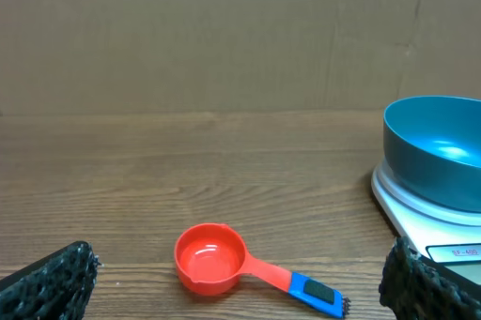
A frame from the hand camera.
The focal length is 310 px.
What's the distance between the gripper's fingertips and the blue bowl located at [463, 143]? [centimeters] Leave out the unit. 39.6
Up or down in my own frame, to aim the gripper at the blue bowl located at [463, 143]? down
